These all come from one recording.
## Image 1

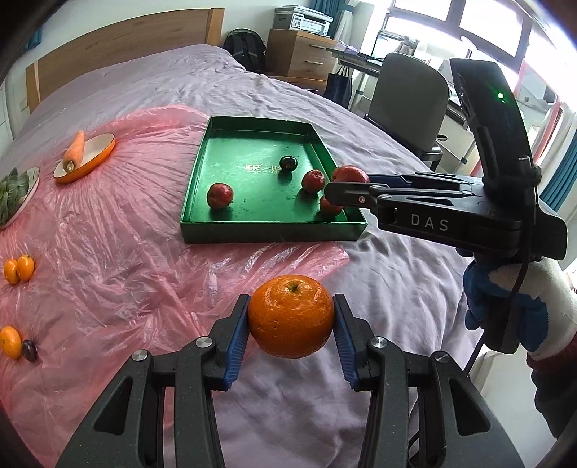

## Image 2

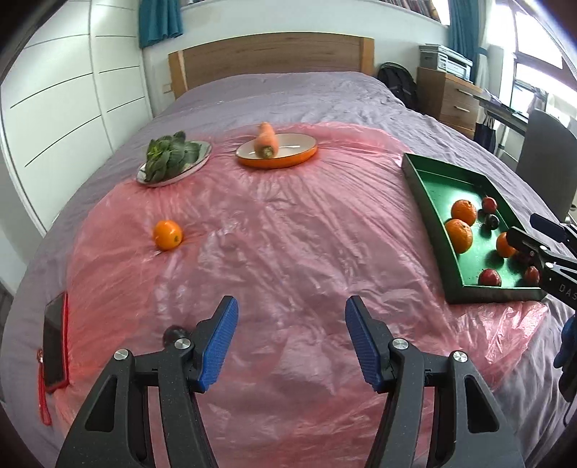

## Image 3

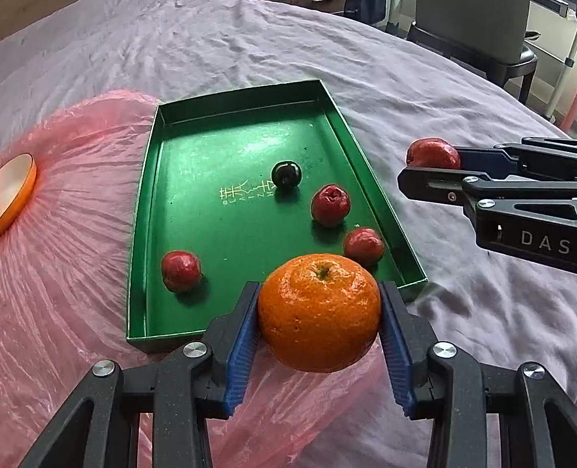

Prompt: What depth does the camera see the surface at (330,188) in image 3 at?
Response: 26.0 centimeters.

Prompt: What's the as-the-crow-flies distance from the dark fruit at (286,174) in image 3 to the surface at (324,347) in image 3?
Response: 21.7 centimeters.

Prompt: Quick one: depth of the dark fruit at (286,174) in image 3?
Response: 28.8 centimeters.

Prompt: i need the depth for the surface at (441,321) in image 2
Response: 16.1 centimeters.

